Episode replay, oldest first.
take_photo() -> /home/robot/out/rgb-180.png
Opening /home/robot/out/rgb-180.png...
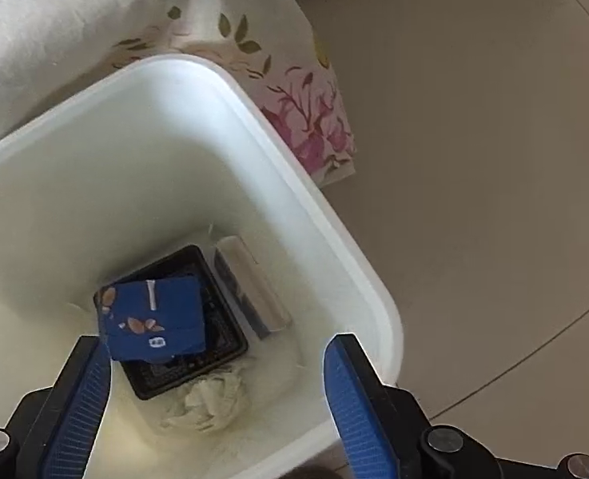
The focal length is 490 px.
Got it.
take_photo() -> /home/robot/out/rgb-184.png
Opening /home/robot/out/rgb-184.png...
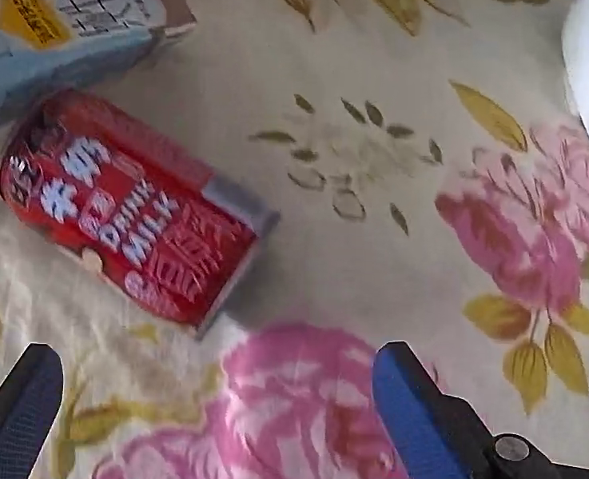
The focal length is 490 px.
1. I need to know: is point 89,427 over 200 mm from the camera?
No.
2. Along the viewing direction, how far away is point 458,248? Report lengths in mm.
208 mm.
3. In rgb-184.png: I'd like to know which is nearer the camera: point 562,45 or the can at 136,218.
The can at 136,218.
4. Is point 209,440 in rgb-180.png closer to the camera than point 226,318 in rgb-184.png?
No.
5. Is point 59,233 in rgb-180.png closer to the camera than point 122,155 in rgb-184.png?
No.
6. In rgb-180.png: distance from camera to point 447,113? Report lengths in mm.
556 mm.
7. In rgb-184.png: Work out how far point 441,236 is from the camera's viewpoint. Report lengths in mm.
208 mm.
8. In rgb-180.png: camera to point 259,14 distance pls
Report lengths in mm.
274 mm.
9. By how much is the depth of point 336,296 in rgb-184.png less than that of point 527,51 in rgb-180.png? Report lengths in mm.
412 mm.
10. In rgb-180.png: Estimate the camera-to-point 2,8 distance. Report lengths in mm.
207 mm.
